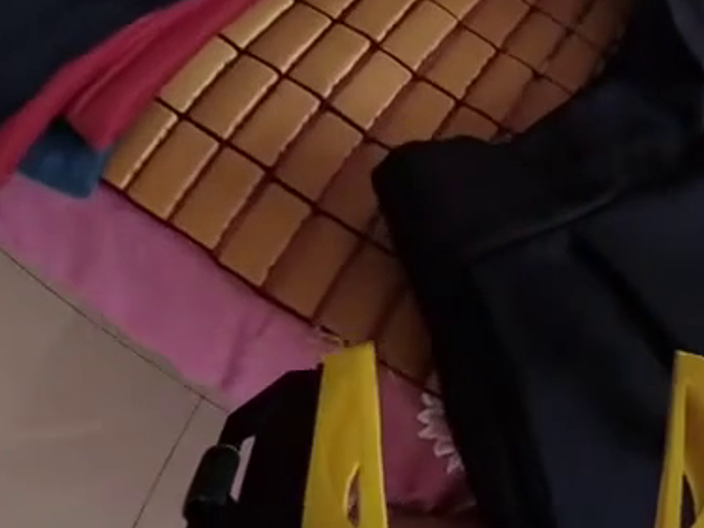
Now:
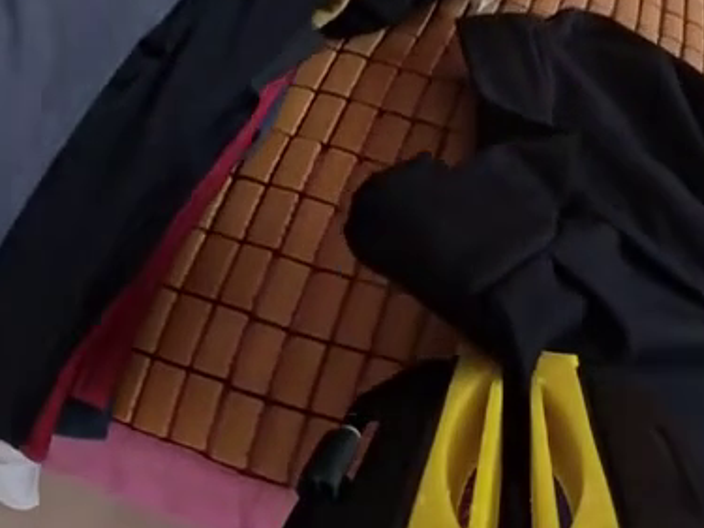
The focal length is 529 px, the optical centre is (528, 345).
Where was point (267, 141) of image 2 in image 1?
out of view
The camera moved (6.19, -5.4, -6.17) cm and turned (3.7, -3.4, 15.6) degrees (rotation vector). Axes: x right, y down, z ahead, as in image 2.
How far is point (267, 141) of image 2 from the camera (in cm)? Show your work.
Match in image 1: out of view, so can't triangulate
Estimated depth ≈ 33.3 cm
